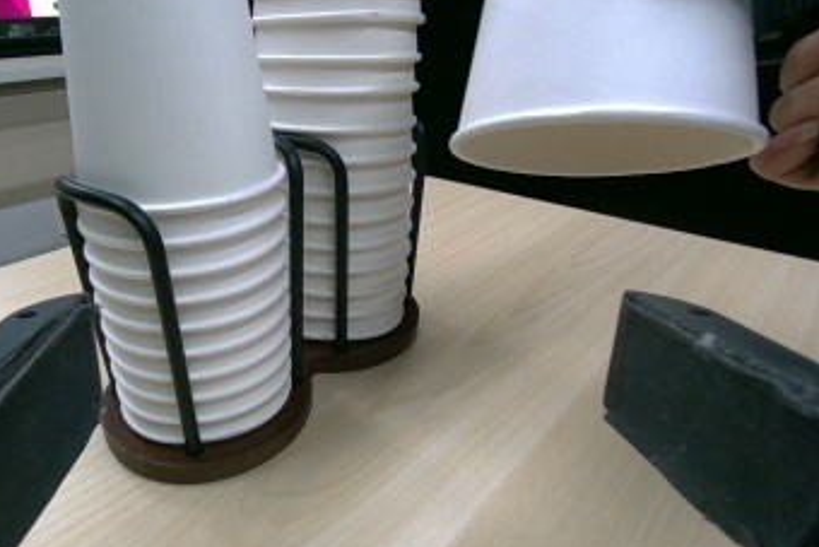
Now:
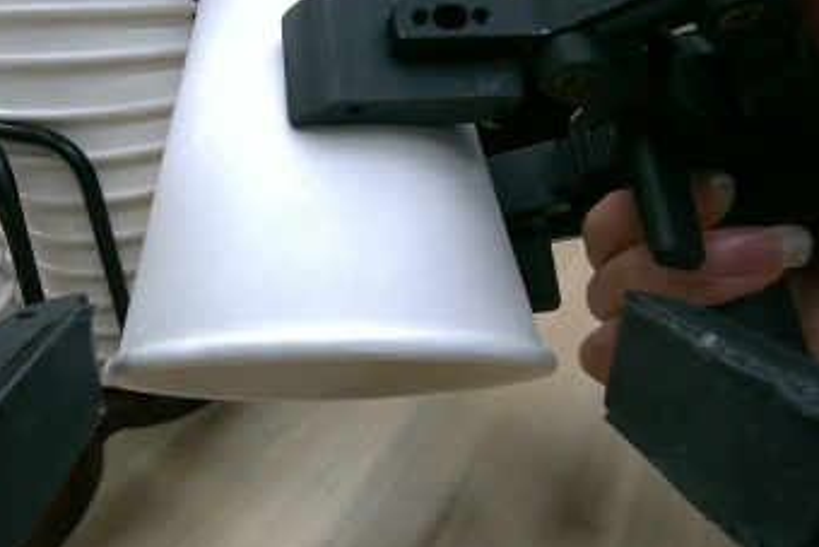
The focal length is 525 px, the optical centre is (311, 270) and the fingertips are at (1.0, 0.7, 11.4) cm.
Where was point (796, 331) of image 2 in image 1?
out of view
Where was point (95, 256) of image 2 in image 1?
[332, 236]
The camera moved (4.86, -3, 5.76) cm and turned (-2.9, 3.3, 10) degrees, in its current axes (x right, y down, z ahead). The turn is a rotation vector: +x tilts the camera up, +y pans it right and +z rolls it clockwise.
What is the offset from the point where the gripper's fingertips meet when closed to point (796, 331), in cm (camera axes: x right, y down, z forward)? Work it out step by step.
Same point in image 1: out of view, so can't triangulate
Depth ≈ 13.1 cm
Right of the camera = (x - centre x) · depth / focal length = (796 - 311) · 13.1 / 525 = 12.1 cm
Down from the camera = (y - centre y) · depth / focal length = (331 - 270) · 13.1 / 525 = 1.5 cm
Offset = (right, down, depth) - fingertips = (12.1, 1.5, 13.1) - (1.0, 0.7, 11.4) = (11.1, 0.8, 1.7) cm
Between the fingers? no
